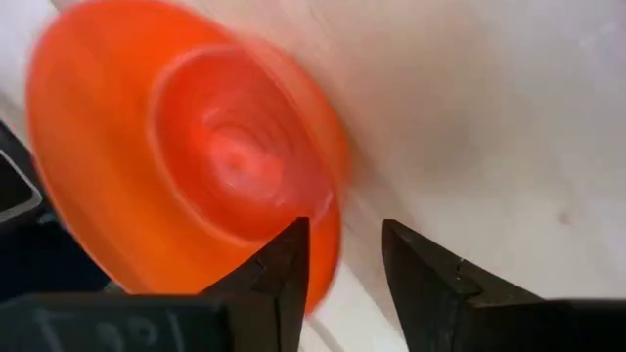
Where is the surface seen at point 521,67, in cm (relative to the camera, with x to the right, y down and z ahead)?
(5.3, -2.8, 8.1)

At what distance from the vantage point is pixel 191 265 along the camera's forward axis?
14.5 centimetres

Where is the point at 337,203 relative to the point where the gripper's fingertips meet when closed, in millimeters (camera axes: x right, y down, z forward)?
(-3, -9, 8)

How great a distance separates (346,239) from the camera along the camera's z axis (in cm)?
12.5

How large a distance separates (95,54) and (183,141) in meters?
0.045

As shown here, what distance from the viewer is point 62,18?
0.112 meters

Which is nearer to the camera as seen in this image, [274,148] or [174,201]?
[274,148]

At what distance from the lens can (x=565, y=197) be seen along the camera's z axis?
9.0 cm

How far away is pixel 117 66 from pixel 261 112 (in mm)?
62

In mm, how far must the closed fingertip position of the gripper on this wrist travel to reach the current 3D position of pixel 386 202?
17

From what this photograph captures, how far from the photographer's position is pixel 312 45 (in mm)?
99

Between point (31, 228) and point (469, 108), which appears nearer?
point (469, 108)

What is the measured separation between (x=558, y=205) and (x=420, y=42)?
0.062 metres

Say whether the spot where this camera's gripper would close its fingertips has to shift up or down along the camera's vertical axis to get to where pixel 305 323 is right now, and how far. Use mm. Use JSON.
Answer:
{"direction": "down", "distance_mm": 52}

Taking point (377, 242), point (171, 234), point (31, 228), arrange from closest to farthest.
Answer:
point (377, 242) → point (171, 234) → point (31, 228)

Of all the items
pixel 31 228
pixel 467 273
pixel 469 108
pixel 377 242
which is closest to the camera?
pixel 467 273

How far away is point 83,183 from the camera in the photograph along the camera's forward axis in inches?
5.45

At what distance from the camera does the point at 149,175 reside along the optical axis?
147 mm

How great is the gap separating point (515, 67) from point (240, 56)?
3.38 inches

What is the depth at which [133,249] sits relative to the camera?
143 mm

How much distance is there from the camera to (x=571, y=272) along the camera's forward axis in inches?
3.85

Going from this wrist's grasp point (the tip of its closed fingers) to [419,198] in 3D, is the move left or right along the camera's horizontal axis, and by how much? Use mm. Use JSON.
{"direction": "right", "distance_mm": 24}

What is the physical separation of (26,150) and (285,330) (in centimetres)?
20.4

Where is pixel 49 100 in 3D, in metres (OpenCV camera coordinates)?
(-0.106, -0.031, 0.125)

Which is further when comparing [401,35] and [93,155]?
[93,155]

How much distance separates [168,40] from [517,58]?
116 mm

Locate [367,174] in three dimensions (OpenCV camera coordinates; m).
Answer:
(0.017, -0.001, 0.109)
